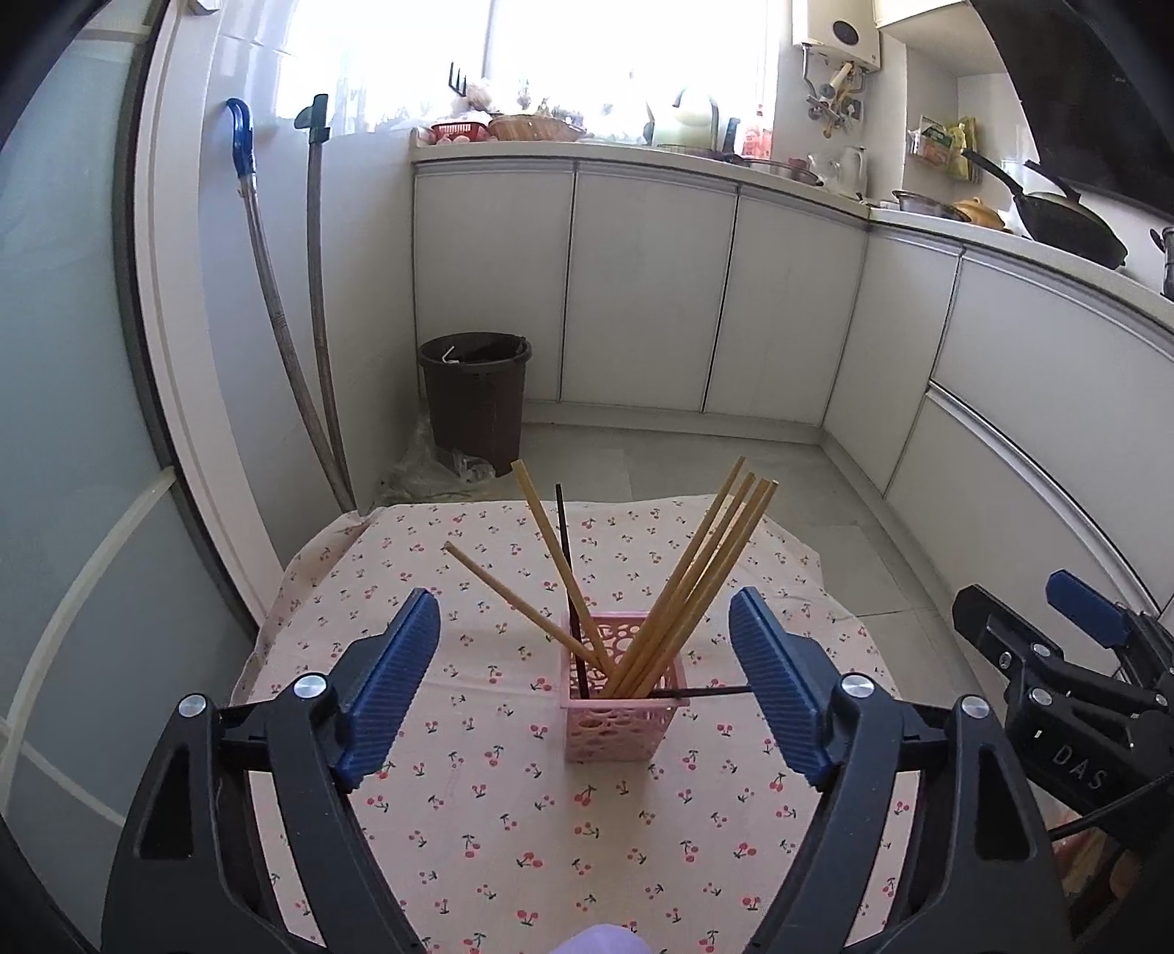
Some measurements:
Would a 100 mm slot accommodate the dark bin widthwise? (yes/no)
no

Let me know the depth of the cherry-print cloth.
It's about 247 mm away.

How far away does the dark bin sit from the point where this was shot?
The camera is 915 mm from the dark bin.

